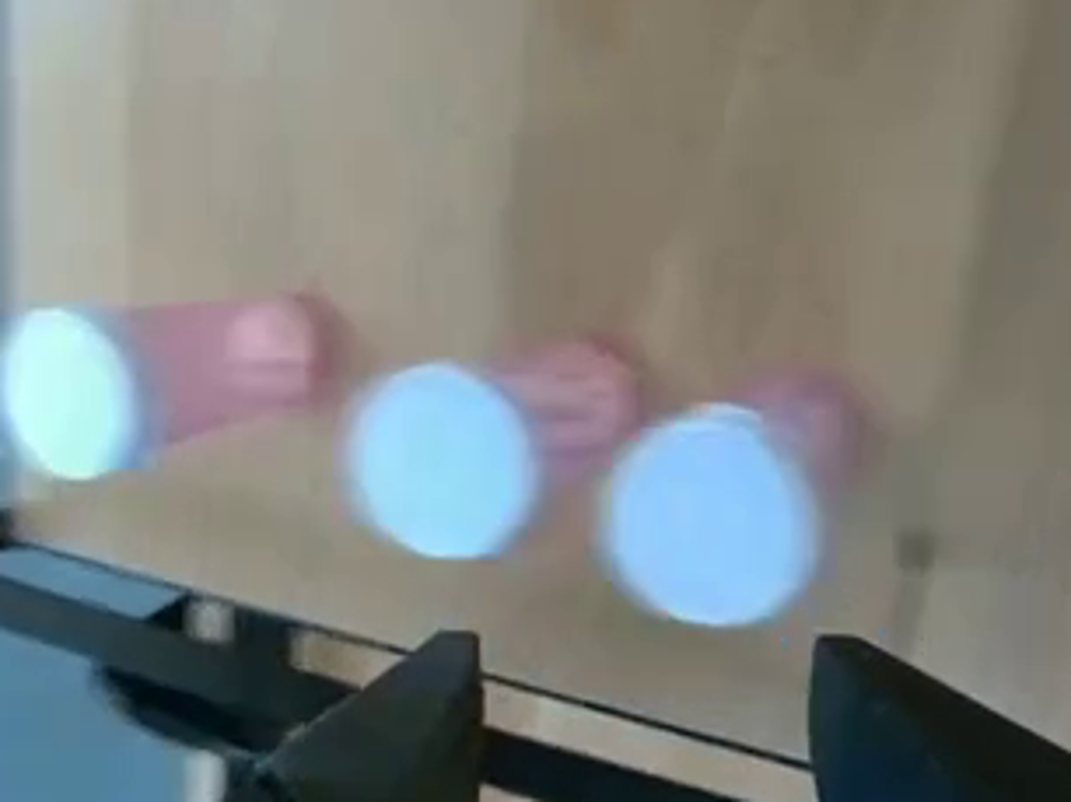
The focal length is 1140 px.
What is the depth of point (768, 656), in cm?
20.8
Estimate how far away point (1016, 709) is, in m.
0.343
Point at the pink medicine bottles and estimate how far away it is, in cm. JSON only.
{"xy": [442, 457], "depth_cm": 14.9}
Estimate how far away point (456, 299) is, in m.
0.210
